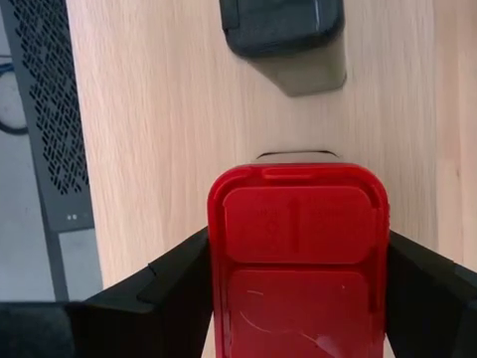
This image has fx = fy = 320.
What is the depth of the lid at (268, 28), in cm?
8.3
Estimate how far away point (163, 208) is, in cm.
18.7
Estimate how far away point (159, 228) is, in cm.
19.0
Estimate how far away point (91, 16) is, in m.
0.183
